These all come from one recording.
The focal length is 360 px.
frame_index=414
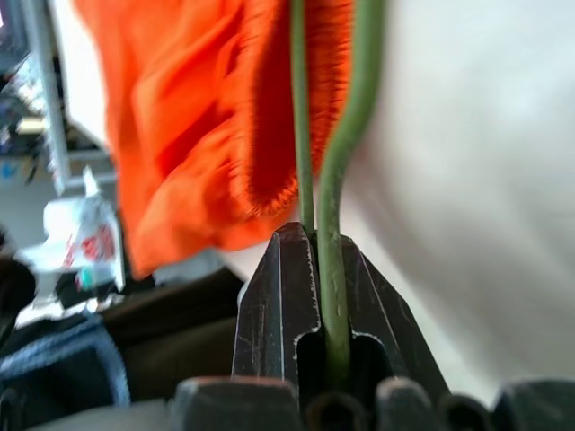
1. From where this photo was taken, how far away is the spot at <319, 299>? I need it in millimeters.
64 millimetres
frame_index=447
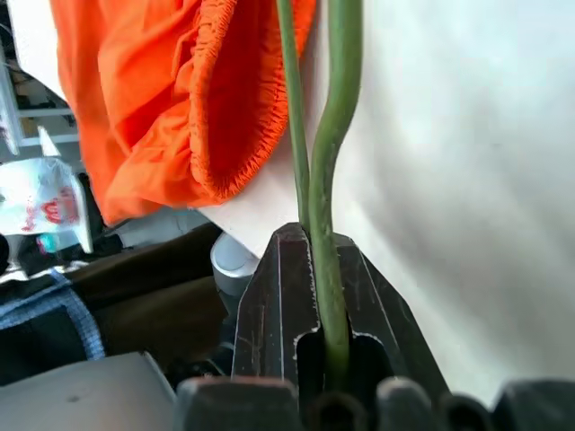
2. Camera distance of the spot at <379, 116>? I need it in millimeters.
116 millimetres
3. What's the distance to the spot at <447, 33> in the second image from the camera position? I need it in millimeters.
95 millimetres
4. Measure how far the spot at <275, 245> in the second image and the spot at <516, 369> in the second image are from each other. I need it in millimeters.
86 millimetres
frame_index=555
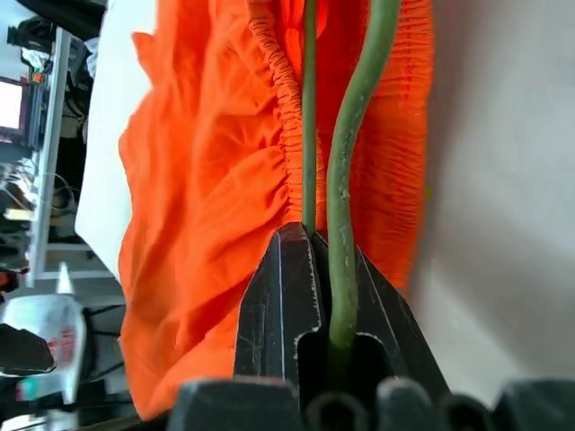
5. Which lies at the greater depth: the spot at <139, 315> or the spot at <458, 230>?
the spot at <139, 315>
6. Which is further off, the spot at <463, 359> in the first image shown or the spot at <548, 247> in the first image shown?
the spot at <463, 359> in the first image shown
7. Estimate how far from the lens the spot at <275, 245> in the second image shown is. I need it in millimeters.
75 millimetres
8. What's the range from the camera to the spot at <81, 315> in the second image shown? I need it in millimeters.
665 millimetres
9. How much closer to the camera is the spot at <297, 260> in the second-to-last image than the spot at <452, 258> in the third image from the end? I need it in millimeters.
31 millimetres
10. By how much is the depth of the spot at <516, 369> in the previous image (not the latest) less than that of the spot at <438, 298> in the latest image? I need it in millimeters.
25 millimetres
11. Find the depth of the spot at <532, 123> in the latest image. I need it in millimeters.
110 millimetres
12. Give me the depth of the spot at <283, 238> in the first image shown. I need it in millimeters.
77 millimetres
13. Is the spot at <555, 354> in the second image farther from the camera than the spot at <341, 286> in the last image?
yep
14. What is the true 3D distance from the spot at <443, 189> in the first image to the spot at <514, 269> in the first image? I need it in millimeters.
27 millimetres
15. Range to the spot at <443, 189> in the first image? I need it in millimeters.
97 millimetres
